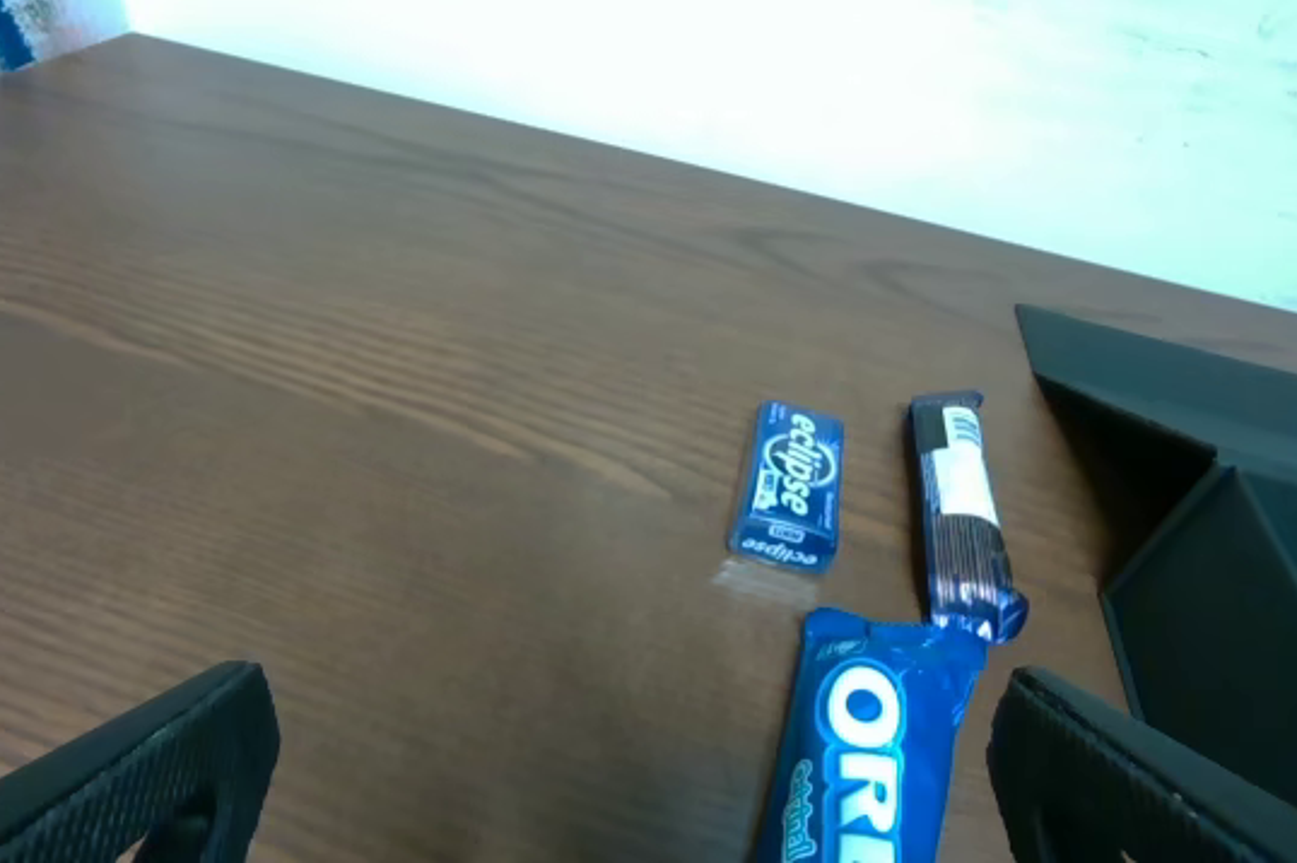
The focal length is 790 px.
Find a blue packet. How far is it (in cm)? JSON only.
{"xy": [888, 673], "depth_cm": 23.4}
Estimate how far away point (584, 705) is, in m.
0.252
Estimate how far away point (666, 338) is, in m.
0.414
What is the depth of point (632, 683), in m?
0.260
